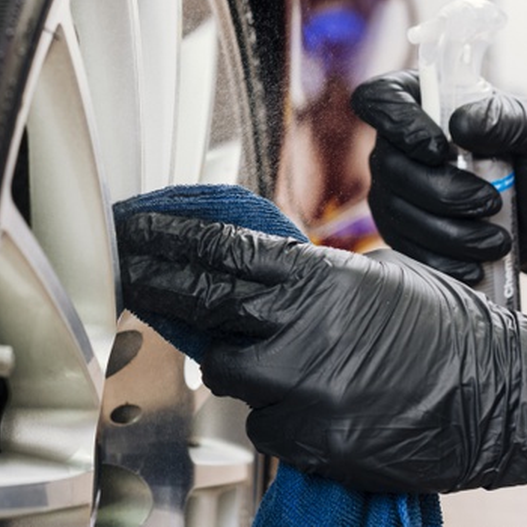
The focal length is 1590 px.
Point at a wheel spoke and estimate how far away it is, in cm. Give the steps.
Position in the image: (73, 191)
Edges: (54, 32), (103, 366)
Size in pixels = √((103 − 54)² + (366 − 32)²) = 338 px
Actual size ≈ 15.1 cm
Depth = focal length × actual size / size in pixels = 1590 × 15.1 / 338 = 71.0 cm
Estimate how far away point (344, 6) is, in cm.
111.6
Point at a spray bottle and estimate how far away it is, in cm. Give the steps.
Position in the image: (463, 88)
Edges: (447, 6), (511, 307)
Size in pixels = √((511 − 447)² + (307 − 6)²) = 308 px
Actual size ≈ 17.5 cm
Depth = focal length × actual size / size in pixels = 1590 × 17.5 / 308 = 90.3 cm
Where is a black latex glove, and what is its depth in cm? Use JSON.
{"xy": [366, 359], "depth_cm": 75.3}
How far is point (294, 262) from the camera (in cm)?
75.3
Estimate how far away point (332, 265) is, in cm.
75.9
